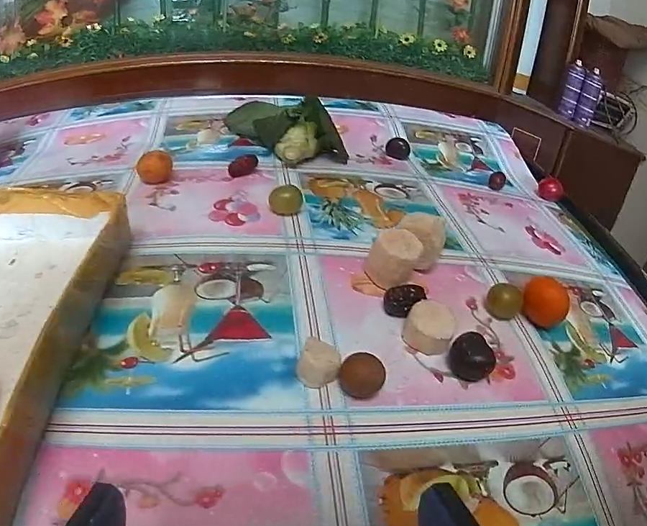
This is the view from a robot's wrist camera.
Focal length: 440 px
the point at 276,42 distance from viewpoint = 47 inches
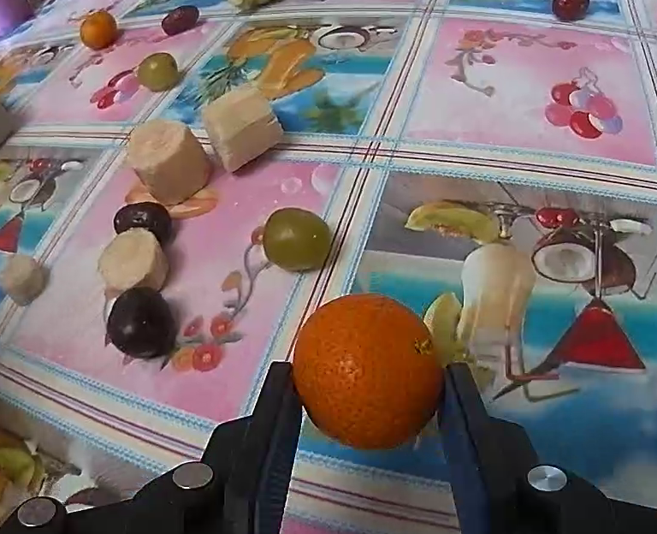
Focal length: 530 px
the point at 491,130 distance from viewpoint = 9 inches
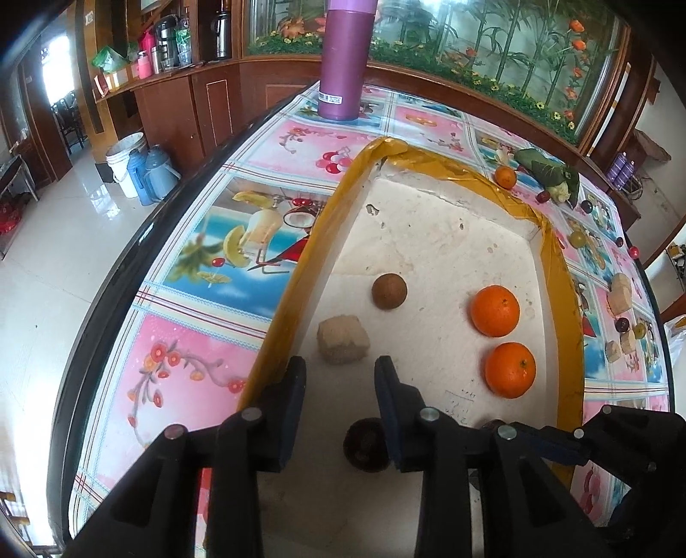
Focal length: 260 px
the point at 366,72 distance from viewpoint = 32 inches
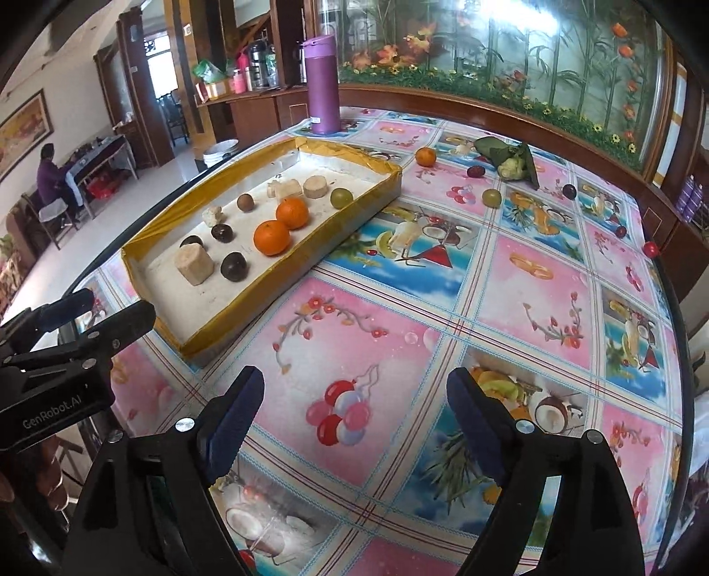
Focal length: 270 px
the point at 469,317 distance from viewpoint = 8 inches
